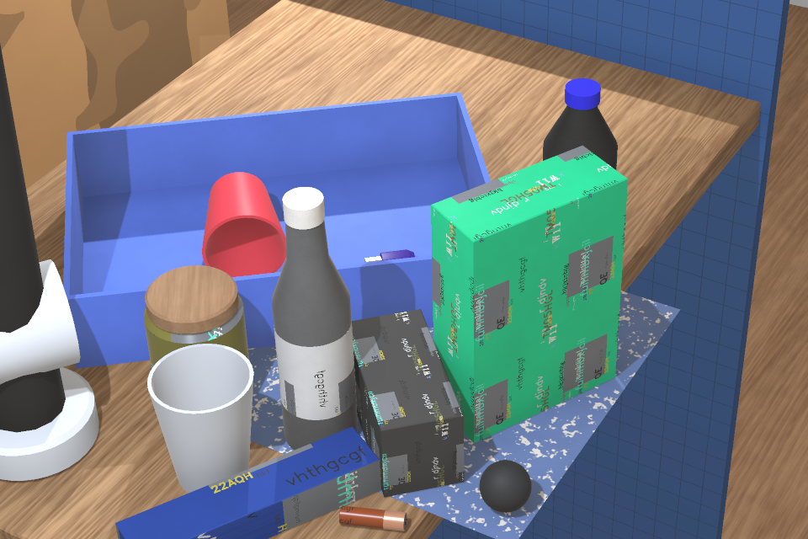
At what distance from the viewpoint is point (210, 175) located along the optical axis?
163.1 centimetres

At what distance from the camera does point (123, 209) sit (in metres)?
1.60

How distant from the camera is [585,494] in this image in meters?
2.21

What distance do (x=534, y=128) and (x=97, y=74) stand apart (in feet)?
1.76

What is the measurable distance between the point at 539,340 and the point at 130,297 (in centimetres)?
34.5

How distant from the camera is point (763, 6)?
167.0 centimetres

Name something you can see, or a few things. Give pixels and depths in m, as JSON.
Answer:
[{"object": "box", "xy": [406, 403], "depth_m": 1.271}]

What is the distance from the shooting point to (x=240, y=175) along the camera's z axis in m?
1.53

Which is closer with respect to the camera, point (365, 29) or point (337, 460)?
point (337, 460)

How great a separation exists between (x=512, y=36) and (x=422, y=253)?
416 millimetres

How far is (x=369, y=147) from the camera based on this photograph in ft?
5.38

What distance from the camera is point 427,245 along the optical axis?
1.55 m

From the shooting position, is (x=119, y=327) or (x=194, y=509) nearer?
(x=194, y=509)

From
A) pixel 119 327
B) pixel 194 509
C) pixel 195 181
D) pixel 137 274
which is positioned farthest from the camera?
pixel 195 181

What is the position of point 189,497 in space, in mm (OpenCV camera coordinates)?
(-161, 171, 1251)

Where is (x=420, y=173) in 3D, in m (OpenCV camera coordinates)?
(0.016, -0.094, 1.640)

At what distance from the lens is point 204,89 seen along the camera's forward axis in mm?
1783

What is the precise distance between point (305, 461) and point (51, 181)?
0.52 metres
